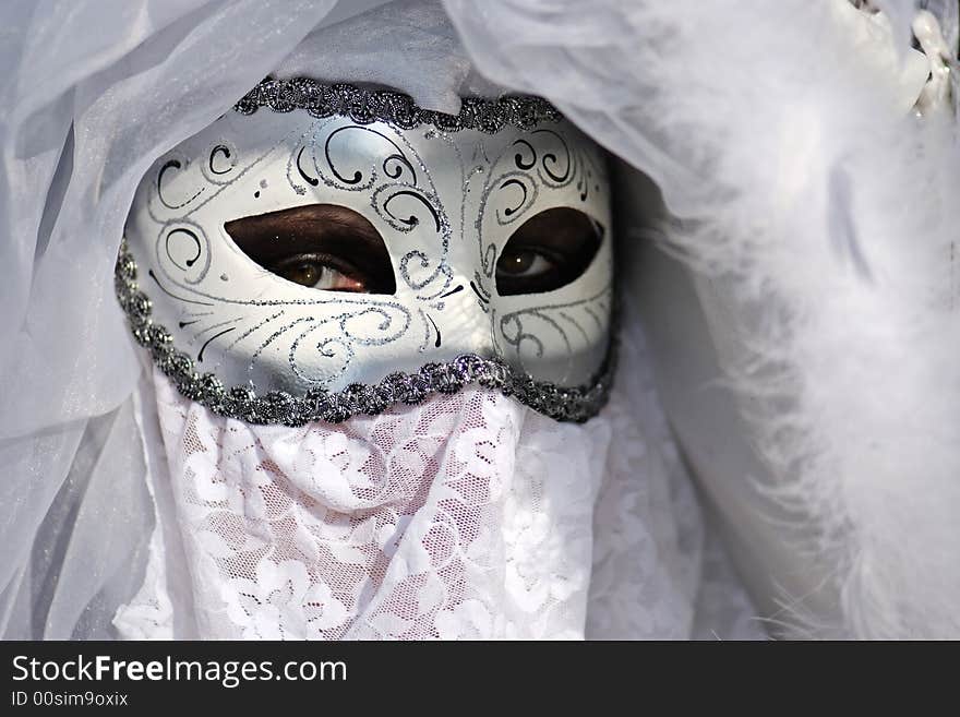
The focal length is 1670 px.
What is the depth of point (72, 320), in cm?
52.1
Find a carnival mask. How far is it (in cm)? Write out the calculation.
Position in the image: (374, 254)
Opposite edges: (121, 259), (610, 254)
Apparent size = √((610 − 121)² + (259 − 254)²) = 489 px
True size ≈ 16.0 cm
Depth = focal length × true size ÷ apparent size = 1670 × 16.0 ÷ 489 = 54.6 cm
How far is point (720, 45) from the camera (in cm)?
47.7
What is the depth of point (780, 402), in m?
0.532
